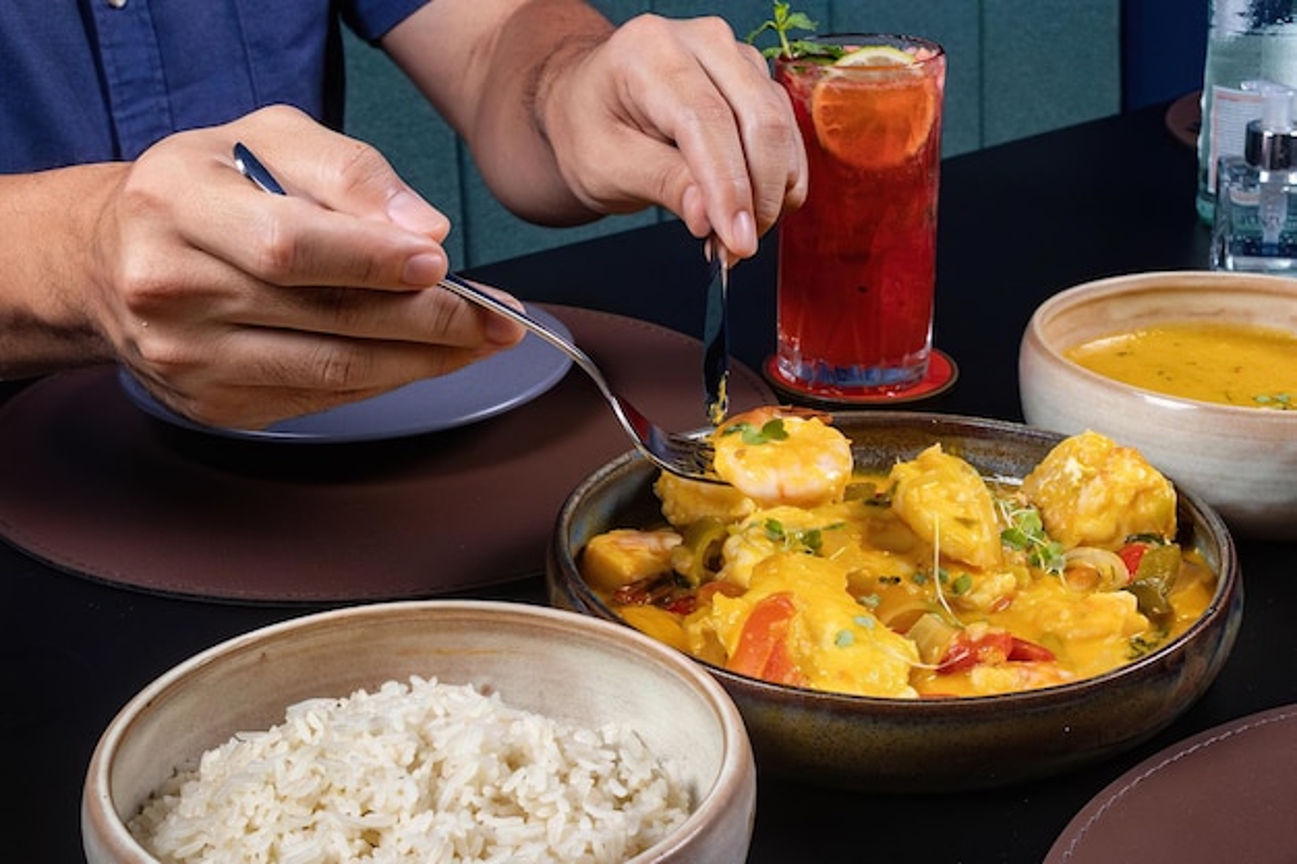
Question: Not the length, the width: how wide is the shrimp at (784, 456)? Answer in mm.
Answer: 47 mm

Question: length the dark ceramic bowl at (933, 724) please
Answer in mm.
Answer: 187 mm

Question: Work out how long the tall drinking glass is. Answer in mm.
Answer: 149 mm

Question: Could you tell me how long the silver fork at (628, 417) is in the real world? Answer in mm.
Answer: 202 mm

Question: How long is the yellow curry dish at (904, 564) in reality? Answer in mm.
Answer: 203 mm

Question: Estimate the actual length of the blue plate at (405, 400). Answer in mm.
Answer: 162 mm

